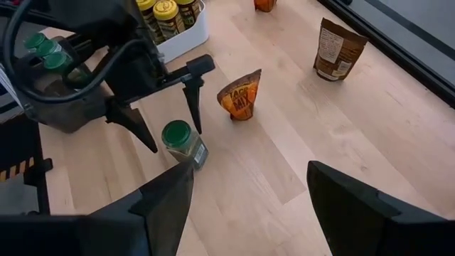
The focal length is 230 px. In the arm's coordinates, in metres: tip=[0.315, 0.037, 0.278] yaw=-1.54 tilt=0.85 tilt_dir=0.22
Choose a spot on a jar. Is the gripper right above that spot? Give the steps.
Jar: at (183, 143)
Spot straight below the gripper: (273, 221)
Offset right in the image ≈ -0.115 m
Offset up in the image ≈ 0.099 m
Image right, in the arm's axes = (cos(yaw), sin(yaw)) = (cos(-1.54), sin(-1.54)) = (0.031, -1.000)
Image up, in the arm's axes = (-sin(yaw), cos(yaw)) = (1.000, 0.031)
Move = offset right · image right + offset up · image up = -0.115 · (0.031, -1.000) + 0.099 · (1.000, 0.031) = (0.095, 0.118) m
Target = tip + move = (0.315, 0.037) + (0.095, 0.118) = (0.410, 0.155) m
Length of the move = √(0.095² + 0.118²) = 0.151 m
Lined up (within 0.02 m)? 0.151 ≥ 0.02, so no
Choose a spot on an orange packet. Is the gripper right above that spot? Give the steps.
Orange packet: at (241, 96)
Spot straight below the gripper: (273, 221)
Offset right in the image ≈ -0.035 m
Offset up in the image ≈ 0.199 m
Image right, in the arm's axes = (cos(yaw), sin(yaw)) = (cos(-1.54), sin(-1.54)) = (0.031, -1.000)
Image up, in the arm's axes = (-sin(yaw), cos(yaw)) = (1.000, 0.031)
Move = offset right · image right + offset up · image up = -0.035 · (0.031, -1.000) + 0.199 · (1.000, 0.031) = (0.198, 0.041) m
Target = tip + move = (0.315, 0.037) + (0.198, 0.041) = (0.513, 0.078) m
Length of the move = √(0.198² + 0.041²) = 0.202 m
Lined up (within 0.02 m)? 0.202 ≥ 0.02, so no
